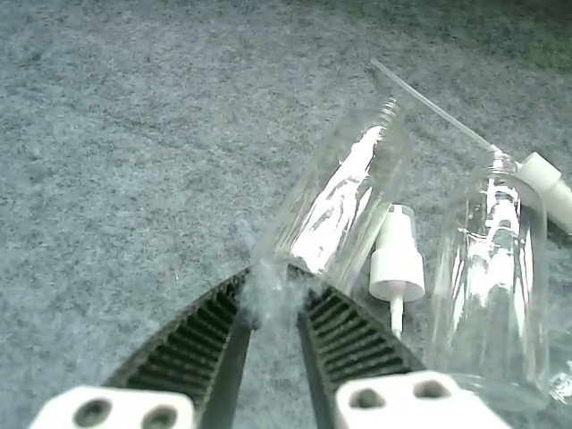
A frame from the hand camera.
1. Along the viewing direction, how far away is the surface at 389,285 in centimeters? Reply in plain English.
The surface at 389,285 is at a depth of 16.8 cm.
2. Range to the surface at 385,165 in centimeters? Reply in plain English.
The surface at 385,165 lies at roughly 17.6 cm from the camera.
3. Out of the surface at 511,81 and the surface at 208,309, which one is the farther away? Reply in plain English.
Comparing how far the surface at 511,81 and the surface at 208,309 are from the camera, the farther is the surface at 511,81.
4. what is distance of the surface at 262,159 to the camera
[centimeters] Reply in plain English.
The camera sees the surface at 262,159 at a depth of 21.5 cm.
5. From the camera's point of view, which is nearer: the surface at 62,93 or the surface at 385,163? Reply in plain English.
Between the surface at 62,93 and the surface at 385,163, the one that comes first in depth is the surface at 385,163.
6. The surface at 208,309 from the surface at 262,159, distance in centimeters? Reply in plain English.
The straight-line distance between the surface at 208,309 and the surface at 262,159 is 12.2 cm.
